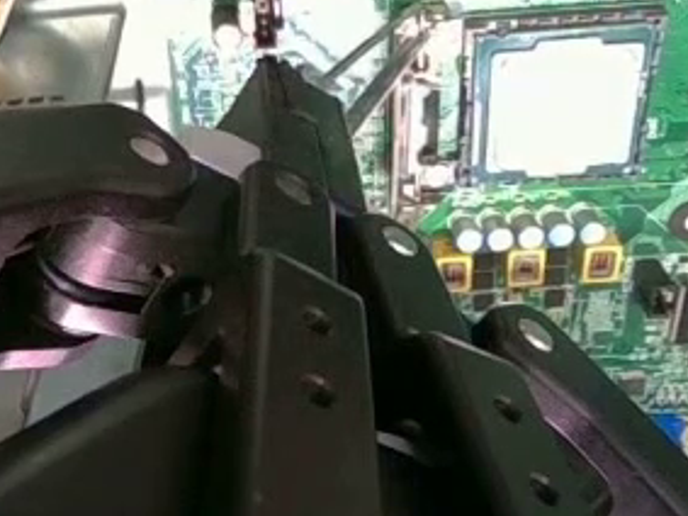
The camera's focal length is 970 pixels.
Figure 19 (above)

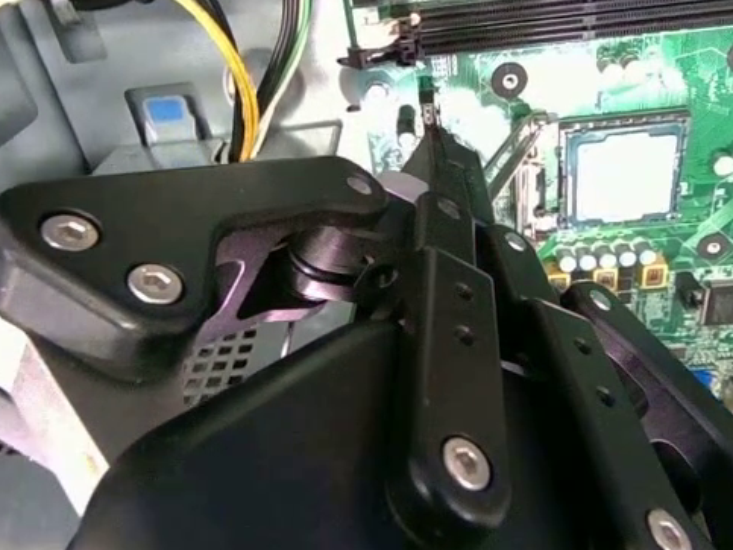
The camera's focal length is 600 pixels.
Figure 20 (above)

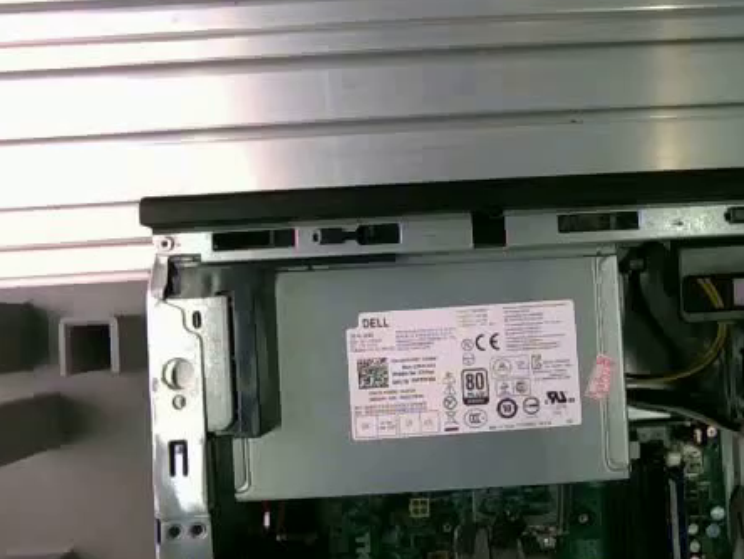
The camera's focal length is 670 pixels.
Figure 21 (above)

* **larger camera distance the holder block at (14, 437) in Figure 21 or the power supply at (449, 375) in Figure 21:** The holder block
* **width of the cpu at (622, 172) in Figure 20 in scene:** 40 mm
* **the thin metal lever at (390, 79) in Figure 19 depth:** 216 mm
